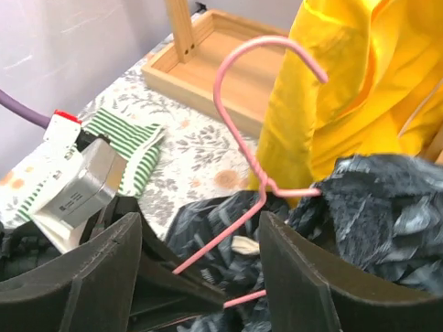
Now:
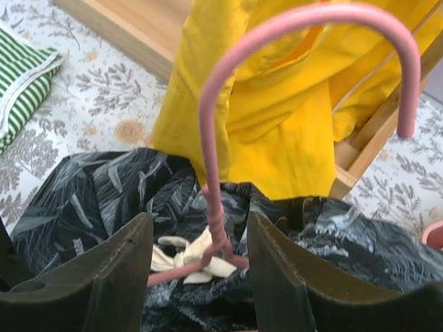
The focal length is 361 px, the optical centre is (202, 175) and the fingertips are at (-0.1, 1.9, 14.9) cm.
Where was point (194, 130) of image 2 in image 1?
[285, 171]
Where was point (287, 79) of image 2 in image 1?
[353, 118]
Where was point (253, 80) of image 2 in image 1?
[327, 127]
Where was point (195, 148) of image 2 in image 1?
[287, 184]
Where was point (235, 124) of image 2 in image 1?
[317, 160]
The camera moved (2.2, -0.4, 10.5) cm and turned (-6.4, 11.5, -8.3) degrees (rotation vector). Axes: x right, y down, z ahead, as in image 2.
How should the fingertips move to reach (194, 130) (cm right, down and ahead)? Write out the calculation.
Match in image 1: (285, 171)
Lens distortion: small
With the camera's turn undone = (285, 171) rotated by (6.4, -11.5, 8.3) degrees = (214, 138)
Parallax in x = 214 - 194 = 20 px
Pixels from centre = 214 - 202 = 12 px
Depth = (focal length × move right - pixels from centre × move ahead) / parallax = (361 × 2.2 - 12 × 10.5) / 20 = (794.2 - 126) / 20 = 668.2 / 20 = 33.4 cm
Right of the camera = (x - centre x) × depth / focal length = (194 - 202) × 33.4 / 361 = -0.7 cm
Down from the camera = (y - centre y) × depth / focal length = (130 - 175) × 33.4 / 361 = -4.2 cm
Offset = (right, down, depth) - fingertips = (-0.7, -4.2, 33.4) - (-0.1, 1.9, 14.9) = (-0.6, -6.1, 18.5) cm
Between the fingers? no
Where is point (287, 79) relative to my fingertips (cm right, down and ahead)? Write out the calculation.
Match in image 1: (353, 118)
Lens distortion: small
With the camera's turn undone = (353, 118) rotated by (6.4, -11.5, 8.3) degrees = (285, 97)
Parallax in y = 97 - 79 = 18 px
Pixels from centre = 97 - 175 = -78 px
Depth = (focal length × move down - pixels from centre × move ahead) / parallax = (361 × (-0.4) - (-78) × 10.5) / 18 = (-144.4 - (-819)) / 18 = 674.6 / 18 = 37.5 cm
Right of the camera = (x - centre x) × depth / focal length = (287 - 202) × 37.5 / 361 = 8.8 cm
Down from the camera = (y - centre y) × depth / focal length = (79 - 175) × 37.5 / 361 = -10.0 cm
Offset = (right, down, depth) - fingertips = (8.8, -10.0, 37.5) - (-0.1, 1.9, 14.9) = (8.9, -11.9, 22.6) cm
Between the fingers? no
